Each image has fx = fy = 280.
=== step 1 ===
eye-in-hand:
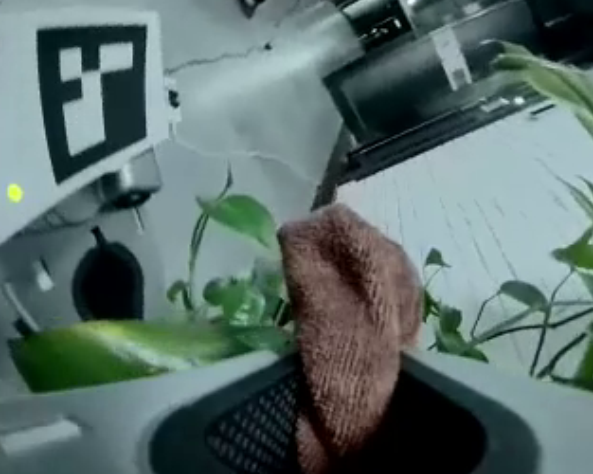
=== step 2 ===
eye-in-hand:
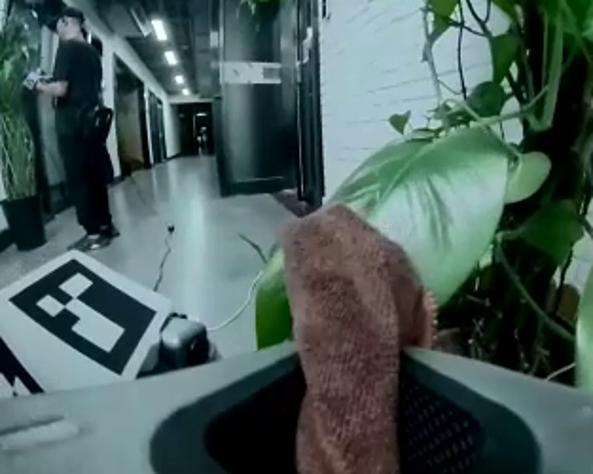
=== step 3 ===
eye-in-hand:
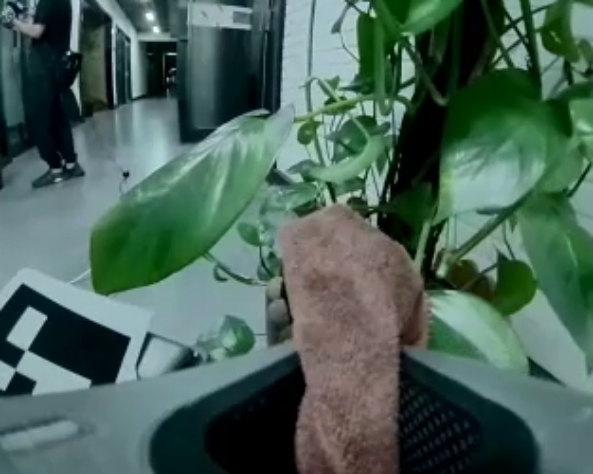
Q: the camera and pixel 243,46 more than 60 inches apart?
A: Yes.
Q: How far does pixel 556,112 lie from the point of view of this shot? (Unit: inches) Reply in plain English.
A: Its depth is about 5.3 inches.
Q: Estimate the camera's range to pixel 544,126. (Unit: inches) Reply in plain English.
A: Close to 5.4 inches.
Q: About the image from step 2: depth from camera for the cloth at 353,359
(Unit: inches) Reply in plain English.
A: 3.4 inches.
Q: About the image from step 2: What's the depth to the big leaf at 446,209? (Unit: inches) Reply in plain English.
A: Its depth is about 4.8 inches.
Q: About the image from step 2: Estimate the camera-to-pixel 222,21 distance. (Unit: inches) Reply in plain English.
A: It's 100.8 inches away.
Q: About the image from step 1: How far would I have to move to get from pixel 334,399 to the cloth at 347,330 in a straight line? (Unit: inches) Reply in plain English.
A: Around 0.8 inches, point to point.
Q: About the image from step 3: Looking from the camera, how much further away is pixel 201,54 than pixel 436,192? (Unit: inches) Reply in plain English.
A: Estimated 89.2 inches.
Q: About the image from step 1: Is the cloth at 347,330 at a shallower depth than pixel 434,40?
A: Yes.
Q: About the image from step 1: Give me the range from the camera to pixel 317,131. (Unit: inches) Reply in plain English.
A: It's about 84.9 inches away.
